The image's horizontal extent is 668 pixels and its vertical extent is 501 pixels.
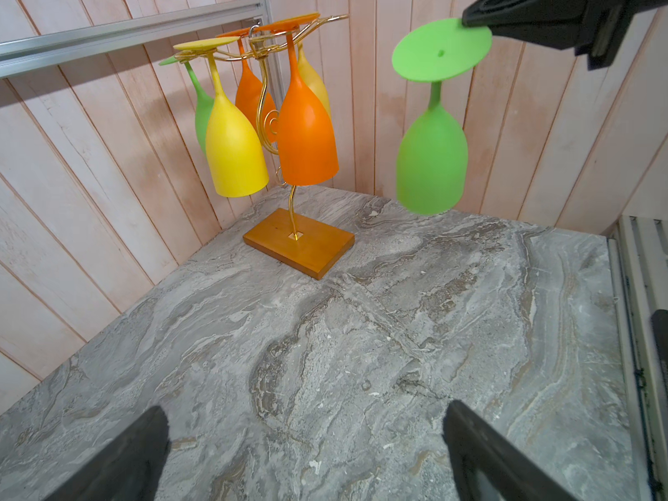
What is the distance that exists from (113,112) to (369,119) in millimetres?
518

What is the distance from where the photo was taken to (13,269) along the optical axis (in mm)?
367

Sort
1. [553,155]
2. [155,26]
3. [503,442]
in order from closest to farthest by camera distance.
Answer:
[503,442] < [155,26] < [553,155]

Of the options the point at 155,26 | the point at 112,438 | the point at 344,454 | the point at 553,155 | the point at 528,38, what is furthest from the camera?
the point at 553,155

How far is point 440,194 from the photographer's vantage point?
33.6 centimetres

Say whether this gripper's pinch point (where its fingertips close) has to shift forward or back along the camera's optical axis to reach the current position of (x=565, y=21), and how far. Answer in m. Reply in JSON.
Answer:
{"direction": "forward", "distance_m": 0.129}

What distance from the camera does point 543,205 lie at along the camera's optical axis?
61.7 centimetres

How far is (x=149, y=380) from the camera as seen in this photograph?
1.274 feet

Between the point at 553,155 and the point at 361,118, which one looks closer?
the point at 553,155

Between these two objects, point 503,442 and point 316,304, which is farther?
point 316,304

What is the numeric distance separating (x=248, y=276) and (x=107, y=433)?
0.298m

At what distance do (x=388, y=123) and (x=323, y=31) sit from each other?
23.0cm

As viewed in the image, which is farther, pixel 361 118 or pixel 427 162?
pixel 361 118

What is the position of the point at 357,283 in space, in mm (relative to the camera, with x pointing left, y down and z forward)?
(-38, 55, 498)

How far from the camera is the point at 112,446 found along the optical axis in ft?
0.222

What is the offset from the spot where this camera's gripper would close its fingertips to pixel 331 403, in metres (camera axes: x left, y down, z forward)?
(-0.006, 0.127, 0.259)

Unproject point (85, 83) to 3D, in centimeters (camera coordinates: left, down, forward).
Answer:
(39.0, -24.6, 40.7)

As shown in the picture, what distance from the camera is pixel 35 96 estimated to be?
1.184 ft

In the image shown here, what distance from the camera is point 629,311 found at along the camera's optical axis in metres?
0.420

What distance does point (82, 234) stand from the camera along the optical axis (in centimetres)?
43.6

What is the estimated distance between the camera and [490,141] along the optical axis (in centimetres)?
59.8

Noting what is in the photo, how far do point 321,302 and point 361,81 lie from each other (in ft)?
1.556

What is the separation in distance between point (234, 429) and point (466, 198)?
63.3 cm

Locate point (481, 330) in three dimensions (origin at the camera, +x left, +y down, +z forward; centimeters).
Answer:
(-20.4, 10.5, 41.4)

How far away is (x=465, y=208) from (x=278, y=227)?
0.438 meters

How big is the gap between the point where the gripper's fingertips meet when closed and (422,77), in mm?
248

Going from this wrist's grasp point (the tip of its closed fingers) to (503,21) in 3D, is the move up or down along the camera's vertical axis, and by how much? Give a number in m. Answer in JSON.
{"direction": "up", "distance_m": 0.219}
